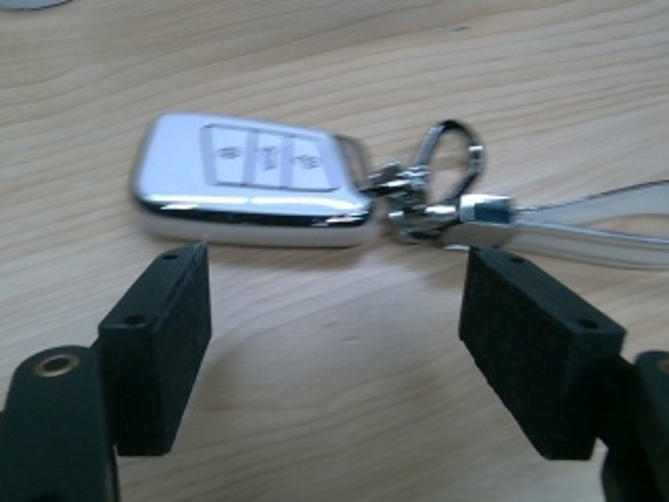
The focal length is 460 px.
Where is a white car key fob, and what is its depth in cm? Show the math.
Position in the image: (245, 183)
Opposite edges: (135, 172), (360, 190)
Apparent size = sqrt((360 - 135)^2 + (190 - 172)^2) = 226 px
Real size ≈ 6.1 cm
Distance from the camera = focal length * real size / apparent size = 460 * 6.1 / 226 = 12.4 cm
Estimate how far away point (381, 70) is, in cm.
17.2
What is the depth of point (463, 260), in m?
0.13
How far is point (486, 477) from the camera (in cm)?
10.1
